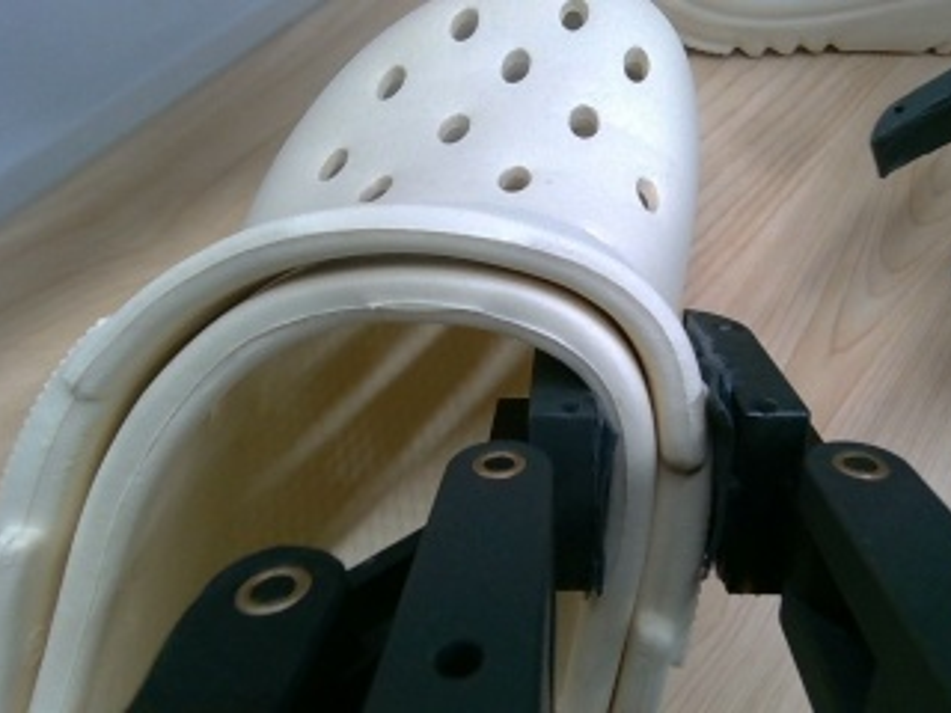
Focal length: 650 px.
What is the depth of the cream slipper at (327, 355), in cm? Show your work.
Physical size ≈ 7.7 cm
Endpoints: (68, 357), (692, 354)
Size in pixels = √((692 - 68)² + (357 - 354)²) = 624 px
Distance from the camera = focal length × physical size / size in pixels = 650 × 7.7 / 624 = 8.0 cm
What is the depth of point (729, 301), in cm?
21.7
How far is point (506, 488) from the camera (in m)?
0.070
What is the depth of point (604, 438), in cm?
8.4
